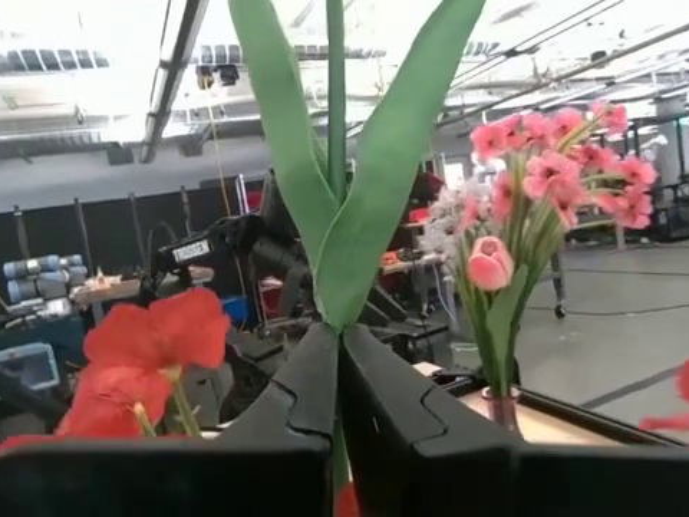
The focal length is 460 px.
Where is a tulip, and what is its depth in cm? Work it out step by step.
Position in the image: (490, 264)
Edges: (490, 237), (490, 290)
Size in pixels = 290 - 237 = 53 px
True size ≈ 4.0 cm
Distance from the camera = focal length × true size / size in pixels = 460 × 4.0 / 53 = 34.7 cm
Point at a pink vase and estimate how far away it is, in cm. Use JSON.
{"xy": [503, 404], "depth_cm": 41.6}
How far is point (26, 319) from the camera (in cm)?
227.7
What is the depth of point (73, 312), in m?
2.391
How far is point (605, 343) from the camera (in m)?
2.895
